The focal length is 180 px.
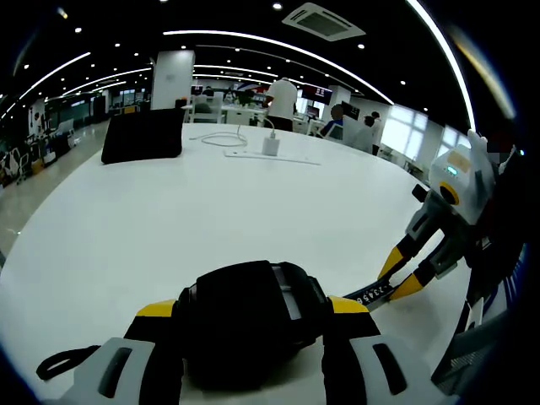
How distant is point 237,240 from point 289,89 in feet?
10.40

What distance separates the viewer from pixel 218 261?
17.7cm

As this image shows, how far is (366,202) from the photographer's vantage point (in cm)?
37.6

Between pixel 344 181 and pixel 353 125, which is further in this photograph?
pixel 353 125

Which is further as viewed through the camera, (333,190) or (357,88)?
(357,88)

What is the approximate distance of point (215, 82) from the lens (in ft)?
15.96

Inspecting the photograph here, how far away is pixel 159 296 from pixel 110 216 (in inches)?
6.15

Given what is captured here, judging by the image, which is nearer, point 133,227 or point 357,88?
point 133,227

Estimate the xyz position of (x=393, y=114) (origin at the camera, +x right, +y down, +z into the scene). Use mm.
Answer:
(4323, -3252, 3963)

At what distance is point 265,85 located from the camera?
5.00 m

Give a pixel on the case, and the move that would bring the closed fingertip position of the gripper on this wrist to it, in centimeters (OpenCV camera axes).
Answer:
[249, 324], offset (-0.8, -1.5, -5.4)

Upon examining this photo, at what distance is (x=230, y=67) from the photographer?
451.6cm

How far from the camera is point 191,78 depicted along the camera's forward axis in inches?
160.87

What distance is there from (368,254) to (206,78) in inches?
271.64

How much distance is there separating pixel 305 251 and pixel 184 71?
20.273 feet

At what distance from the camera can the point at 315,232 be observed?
0.25 meters

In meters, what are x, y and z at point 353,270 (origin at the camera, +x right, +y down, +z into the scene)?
(0.116, 0.070, 0.194)

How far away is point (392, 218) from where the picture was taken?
1.099 feet
